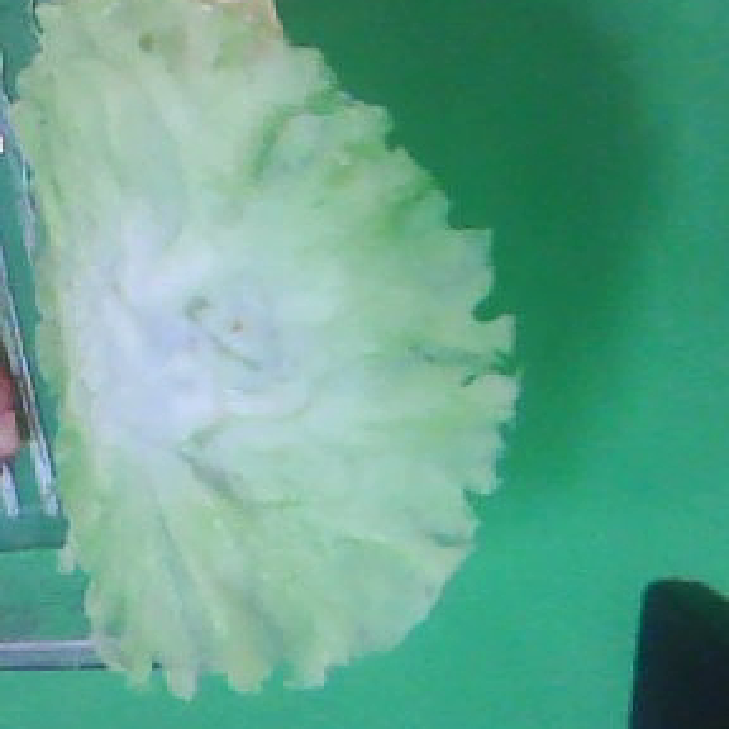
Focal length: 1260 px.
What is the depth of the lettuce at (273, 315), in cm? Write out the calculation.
Physical size ≈ 10.9 cm
Opposite edges: (238, 6), (316, 685)
Apparent size = √((316 − 238)² + (685 − 6)²) = 683 px
Distance from the camera = focal length × physical size ÷ apparent size = 1260 × 10.9 ÷ 683 = 20.1 cm
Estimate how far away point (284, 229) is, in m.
0.19
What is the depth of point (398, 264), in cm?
18.7
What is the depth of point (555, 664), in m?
0.25
